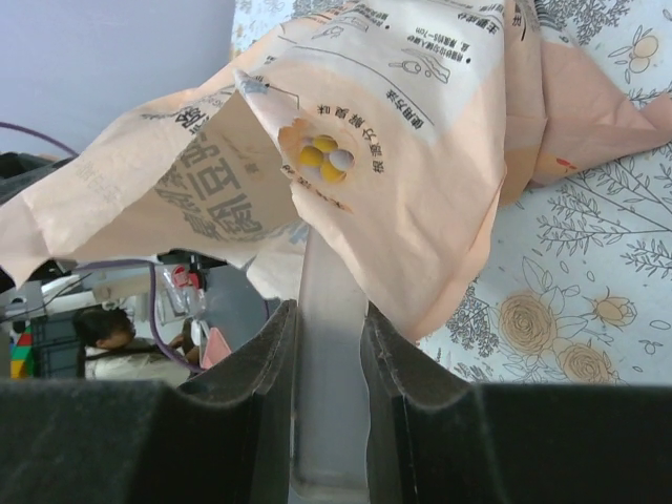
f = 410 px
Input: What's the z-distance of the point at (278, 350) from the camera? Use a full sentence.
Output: The camera sees the point at (278, 350) at a depth of 9.5 cm.
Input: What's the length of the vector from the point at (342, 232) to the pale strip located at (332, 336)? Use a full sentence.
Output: The actual distance between the point at (342, 232) and the pale strip located at (332, 336) is close to 3.3 cm.
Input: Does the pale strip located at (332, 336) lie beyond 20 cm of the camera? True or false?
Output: false
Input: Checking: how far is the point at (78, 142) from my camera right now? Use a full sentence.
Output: The z-distance from the camera to the point at (78, 142) is 67.3 cm.
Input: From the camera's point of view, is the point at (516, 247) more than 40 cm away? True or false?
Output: false
